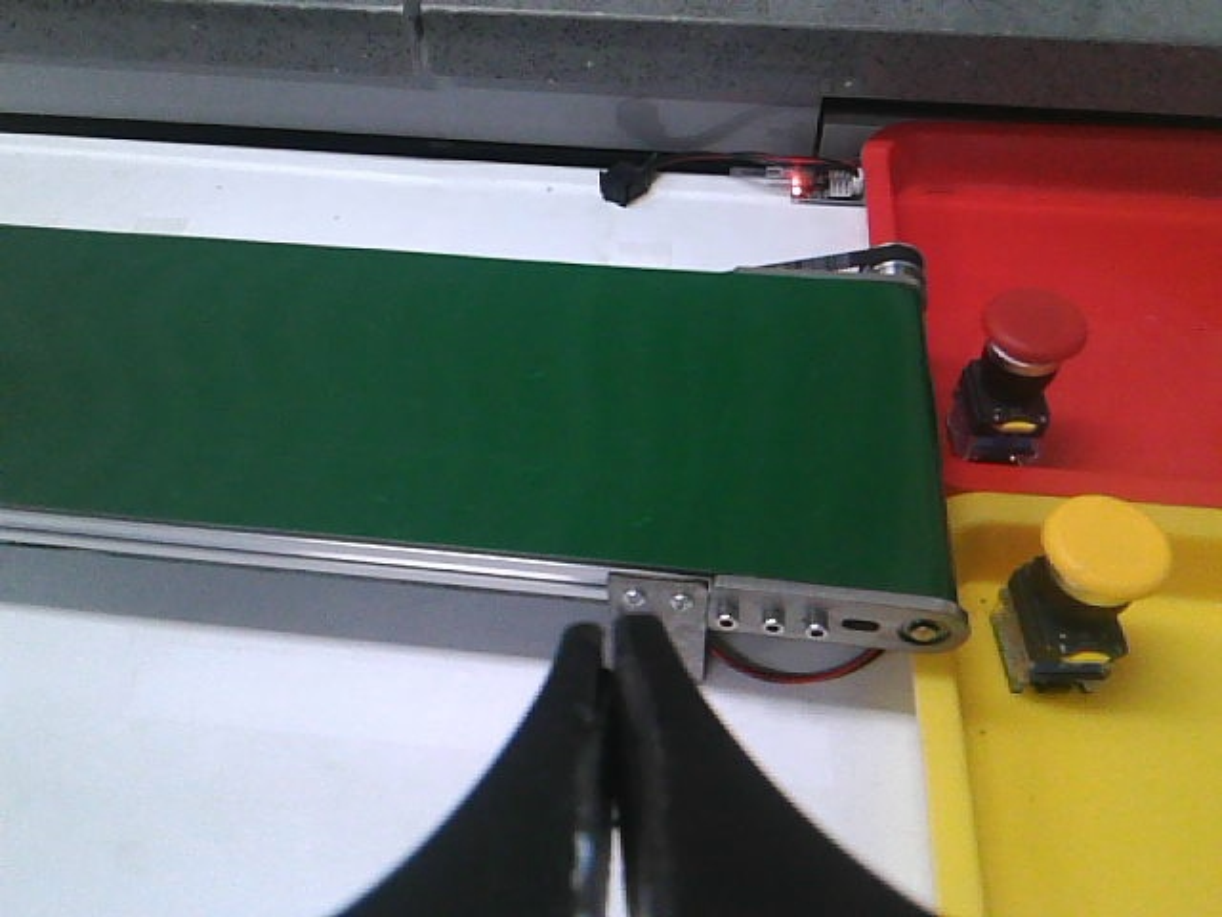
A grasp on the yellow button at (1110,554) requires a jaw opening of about 35 mm.
